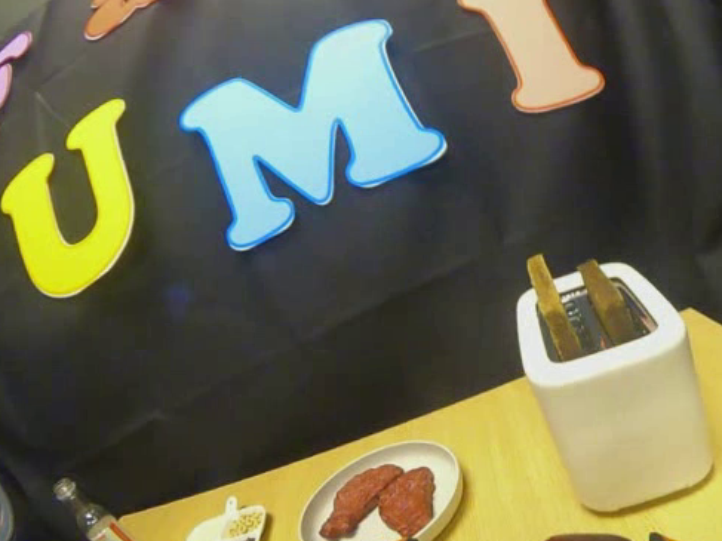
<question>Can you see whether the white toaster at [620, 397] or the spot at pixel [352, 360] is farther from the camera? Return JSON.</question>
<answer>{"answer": "spot at pixel [352, 360]"}</answer>
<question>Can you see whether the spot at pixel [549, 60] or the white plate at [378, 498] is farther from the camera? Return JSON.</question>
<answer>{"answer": "spot at pixel [549, 60]"}</answer>
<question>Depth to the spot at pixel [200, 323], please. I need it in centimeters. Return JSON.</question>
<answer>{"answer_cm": 76.5}</answer>
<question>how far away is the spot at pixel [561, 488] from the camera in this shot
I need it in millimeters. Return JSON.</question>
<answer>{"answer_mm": 365}</answer>
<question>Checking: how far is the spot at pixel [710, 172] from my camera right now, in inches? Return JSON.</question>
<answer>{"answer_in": 25.8}</answer>
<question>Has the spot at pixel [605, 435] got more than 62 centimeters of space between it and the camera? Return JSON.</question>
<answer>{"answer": false}</answer>
